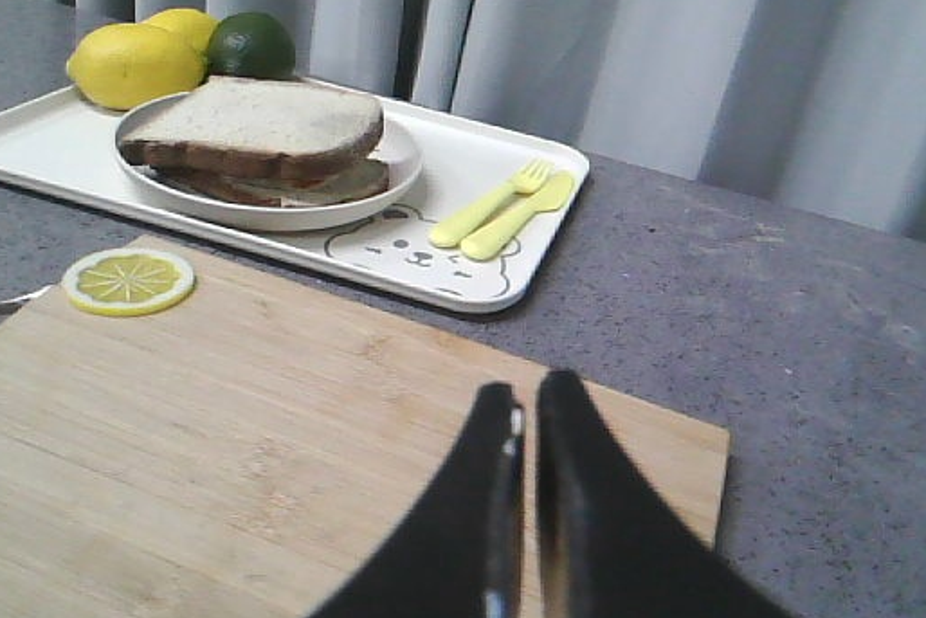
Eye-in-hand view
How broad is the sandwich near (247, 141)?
It's about 14.8 cm across.
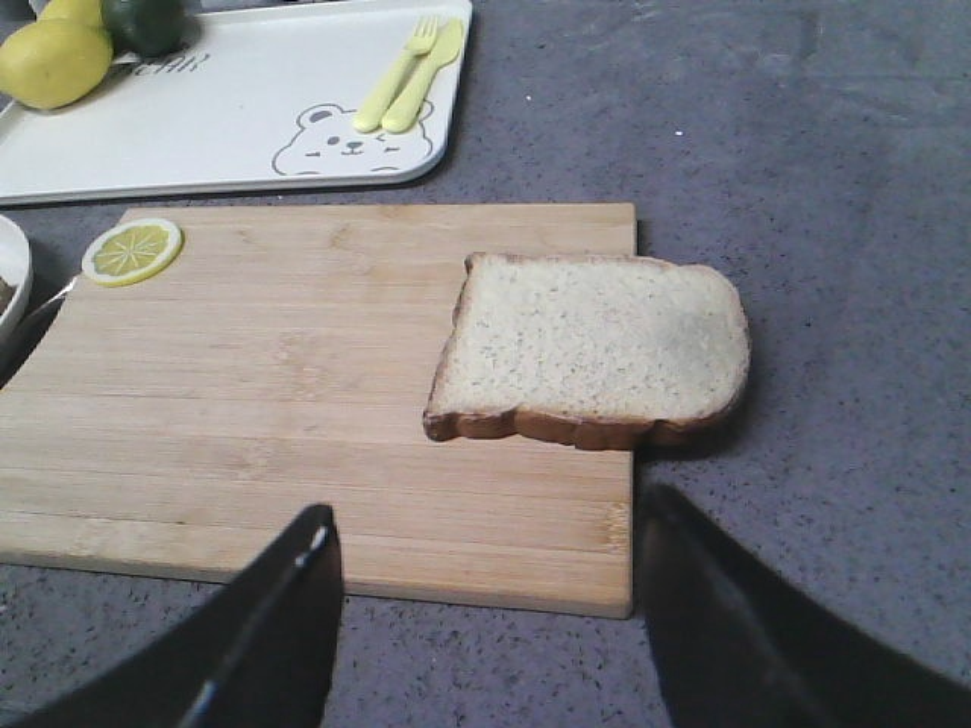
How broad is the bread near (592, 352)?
It's about 13.5 cm across.
